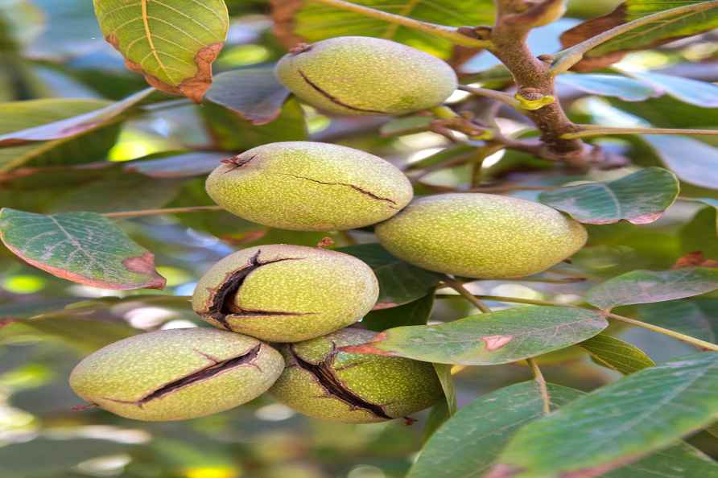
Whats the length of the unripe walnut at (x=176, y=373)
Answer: approximately 5.4 cm
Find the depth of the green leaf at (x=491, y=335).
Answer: approximately 30.0 cm
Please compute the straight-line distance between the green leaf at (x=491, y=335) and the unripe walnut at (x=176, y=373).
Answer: approximately 8.0 cm
